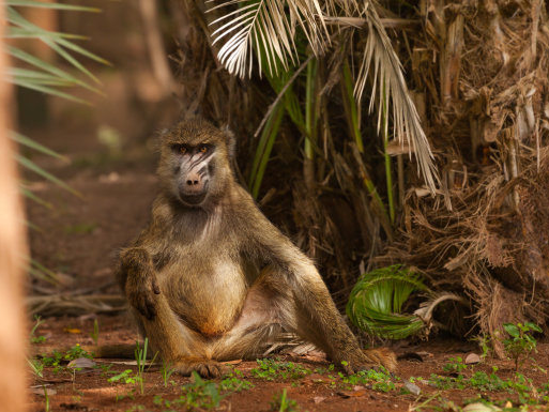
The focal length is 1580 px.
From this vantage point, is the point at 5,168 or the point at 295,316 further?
the point at 295,316

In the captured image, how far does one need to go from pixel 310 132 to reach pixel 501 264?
1.83 metres

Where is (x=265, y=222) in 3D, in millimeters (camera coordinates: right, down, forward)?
(-54, 100, 9883)

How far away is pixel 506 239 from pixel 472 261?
0.29 meters

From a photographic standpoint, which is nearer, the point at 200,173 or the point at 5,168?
the point at 5,168

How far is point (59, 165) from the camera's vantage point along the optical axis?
23.8 metres

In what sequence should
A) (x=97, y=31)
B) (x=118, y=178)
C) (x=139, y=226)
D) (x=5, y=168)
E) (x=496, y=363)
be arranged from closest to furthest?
(x=5, y=168) < (x=496, y=363) < (x=139, y=226) < (x=118, y=178) < (x=97, y=31)

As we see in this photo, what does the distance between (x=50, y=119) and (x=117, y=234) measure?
19914 mm

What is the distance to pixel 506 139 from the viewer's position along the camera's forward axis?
32.6 ft

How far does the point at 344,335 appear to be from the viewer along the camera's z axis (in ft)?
30.2

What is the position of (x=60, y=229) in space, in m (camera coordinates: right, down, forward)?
(-2.30, 0.25, 16.97)

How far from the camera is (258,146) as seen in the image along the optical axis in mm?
11518

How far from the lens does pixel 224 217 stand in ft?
32.2

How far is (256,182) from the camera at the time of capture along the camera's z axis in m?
11.6

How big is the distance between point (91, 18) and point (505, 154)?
105ft

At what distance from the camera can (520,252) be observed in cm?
1013

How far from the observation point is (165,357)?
9.03m

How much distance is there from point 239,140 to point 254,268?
1965 millimetres

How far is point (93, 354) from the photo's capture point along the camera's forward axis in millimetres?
9981

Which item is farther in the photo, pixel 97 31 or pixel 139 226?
pixel 97 31

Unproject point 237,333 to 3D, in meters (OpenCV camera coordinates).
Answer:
(-0.23, 0.79, 9.73)

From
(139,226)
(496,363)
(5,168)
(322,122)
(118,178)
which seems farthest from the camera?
(118,178)

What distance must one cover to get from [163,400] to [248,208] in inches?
117
